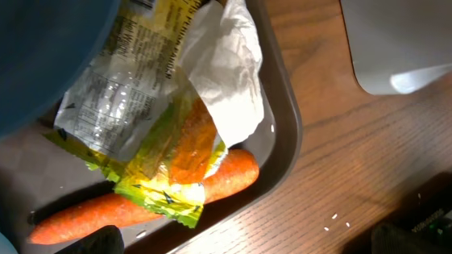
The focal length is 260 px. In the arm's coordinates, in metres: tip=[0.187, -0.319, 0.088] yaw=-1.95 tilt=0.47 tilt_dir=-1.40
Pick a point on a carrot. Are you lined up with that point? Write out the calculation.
Carrot: pixel (109, 210)
Where the gripper would land: (201, 180)
Error right in the picture: about -0.050 m
Error up in the picture: about -0.015 m
Picture right, in the arm's axes = (cos(yaw), sin(yaw)) = (cos(-1.95), sin(-1.95)) = (-0.370, -0.929)
Picture up, in the arm's axes = (-sin(yaw), cos(yaw)) = (0.929, -0.370)
Move = error right * picture right + error up * picture up = -0.050 * (-0.370, -0.929) + (-0.015) * (0.929, -0.370) = (0.005, 0.052) m
New position = tip + move = (0.187, -0.319) + (0.005, 0.052) = (0.192, -0.267) m
Length of the move = sqrt(0.005^2 + 0.052^2) = 0.052 m
Lined up (within 0.02 m)? 0.052 >= 0.02, so no
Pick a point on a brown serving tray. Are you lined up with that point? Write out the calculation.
Brown serving tray: pixel (42, 180)
Where the gripper would land: (201, 180)
Error right in the picture: about -0.085 m
Error up in the picture: about 0.002 m
Picture right, in the arm's axes = (cos(yaw), sin(yaw)) = (cos(-1.95), sin(-1.95)) = (-0.370, -0.929)
Picture up, in the arm's axes = (-sin(yaw), cos(yaw)) = (0.929, -0.370)
Move = error right * picture right + error up * picture up = -0.085 * (-0.370, -0.929) + 0.002 * (0.929, -0.370) = (0.033, 0.078) m
New position = tip + move = (0.187, -0.319) + (0.033, 0.078) = (0.220, -0.241) m
Length of the move = sqrt(0.033^2 + 0.078^2) = 0.085 m
Lined up (within 0.02 m)? 0.085 >= 0.02, so no
